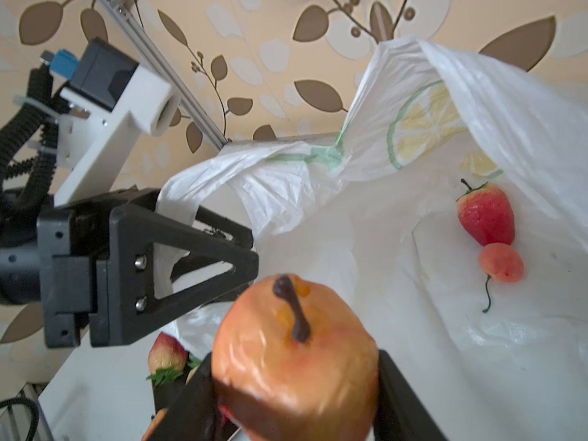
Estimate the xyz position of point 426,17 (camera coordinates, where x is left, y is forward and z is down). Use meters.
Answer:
(-0.196, 0.400, -0.282)

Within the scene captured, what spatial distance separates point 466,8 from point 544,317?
1.231ft

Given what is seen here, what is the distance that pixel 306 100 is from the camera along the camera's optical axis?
0.627 metres

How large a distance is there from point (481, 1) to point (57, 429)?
931mm

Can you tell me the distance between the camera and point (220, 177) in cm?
18.5

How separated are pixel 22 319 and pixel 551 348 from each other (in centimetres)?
90.8

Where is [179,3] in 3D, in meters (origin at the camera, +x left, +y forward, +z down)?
(0.243, 0.580, -0.434)

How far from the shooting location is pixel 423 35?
420 millimetres

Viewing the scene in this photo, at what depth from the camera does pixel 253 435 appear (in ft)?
0.257

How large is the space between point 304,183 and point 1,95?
2.351ft

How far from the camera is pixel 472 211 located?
13.36 inches

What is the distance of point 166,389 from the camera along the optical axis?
0.433 metres

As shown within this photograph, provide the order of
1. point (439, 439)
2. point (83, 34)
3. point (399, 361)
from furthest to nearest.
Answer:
point (83, 34) → point (399, 361) → point (439, 439)

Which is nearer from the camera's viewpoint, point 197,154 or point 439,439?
point 439,439

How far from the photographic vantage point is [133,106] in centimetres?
15.4

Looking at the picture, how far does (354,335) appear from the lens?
0.086m

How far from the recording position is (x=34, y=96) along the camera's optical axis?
15.8 centimetres

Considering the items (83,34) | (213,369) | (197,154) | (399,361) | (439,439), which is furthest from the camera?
(197,154)

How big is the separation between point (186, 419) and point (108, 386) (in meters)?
0.594

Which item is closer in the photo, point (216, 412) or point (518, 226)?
point (216, 412)

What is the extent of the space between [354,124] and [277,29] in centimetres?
45.9

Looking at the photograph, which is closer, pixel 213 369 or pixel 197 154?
pixel 213 369

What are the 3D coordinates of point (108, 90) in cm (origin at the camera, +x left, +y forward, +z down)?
(10.0, 15.0, -6.6)
